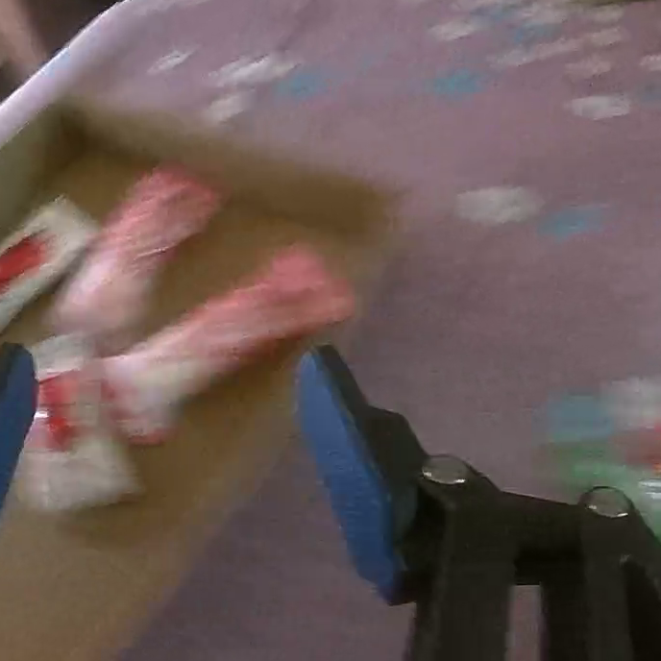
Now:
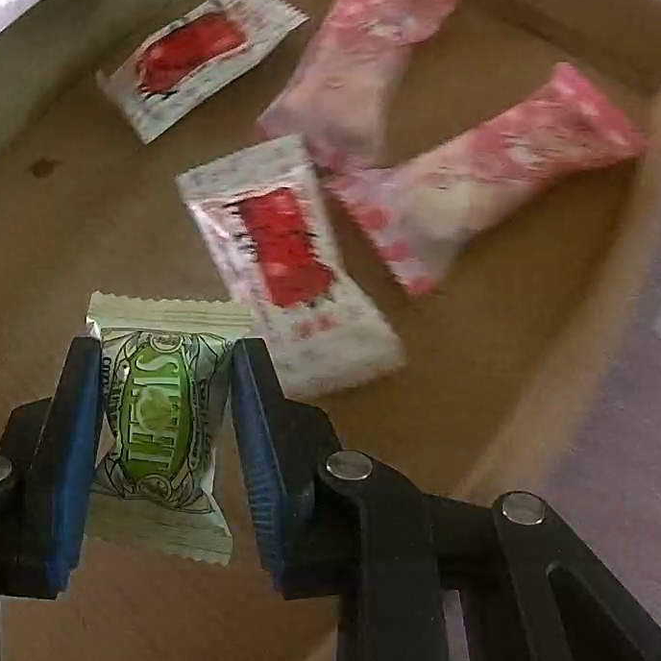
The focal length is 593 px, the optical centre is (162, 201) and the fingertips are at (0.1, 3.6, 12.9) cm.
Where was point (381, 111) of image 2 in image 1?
[139, 308]
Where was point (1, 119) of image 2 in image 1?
out of view
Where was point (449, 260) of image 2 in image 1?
[172, 417]
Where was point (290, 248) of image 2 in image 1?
[67, 414]
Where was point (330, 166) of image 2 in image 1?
[101, 352]
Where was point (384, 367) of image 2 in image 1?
[126, 492]
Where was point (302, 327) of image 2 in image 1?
[70, 466]
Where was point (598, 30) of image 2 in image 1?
[327, 211]
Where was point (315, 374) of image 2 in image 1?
[76, 497]
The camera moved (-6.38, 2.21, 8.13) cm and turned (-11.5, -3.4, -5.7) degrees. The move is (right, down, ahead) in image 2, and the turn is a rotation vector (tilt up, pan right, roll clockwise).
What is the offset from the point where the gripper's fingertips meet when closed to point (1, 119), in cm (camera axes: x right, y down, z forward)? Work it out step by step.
In image 1: out of view, so can't triangulate
Depth by eye ≈ 21.9 cm
Right of the camera ≈ -6.2 cm
Down from the camera ≈ -3.1 cm
Offset = (right, down, depth) - fingertips = (-6.2, -3.1, 21.9) - (0.1, 3.6, 12.9) = (-6.3, -6.7, 9.0) cm
Would closing now pinch that exact spot? no
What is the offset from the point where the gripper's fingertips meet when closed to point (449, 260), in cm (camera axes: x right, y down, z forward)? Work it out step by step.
In image 1: (172, 417)
Lens distortion: too large to triangulate
Depth by eye ≈ 13.9 cm
Right of the camera ≈ 7.3 cm
Down from the camera ≈ 1.5 cm
Offset = (right, down, depth) - fingertips = (7.3, 1.5, 13.9) - (0.1, 3.6, 12.9) = (7.2, -2.1, 1.0) cm
Would closing now pinch that exact spot? no
